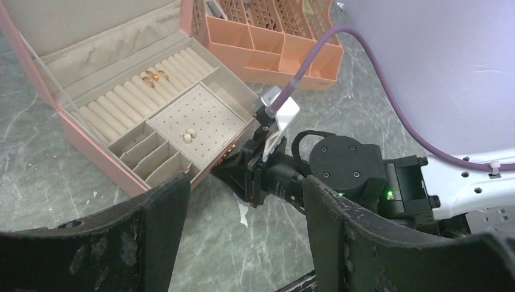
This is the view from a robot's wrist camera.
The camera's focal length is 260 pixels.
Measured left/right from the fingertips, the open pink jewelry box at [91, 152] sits 201 millimetres left.
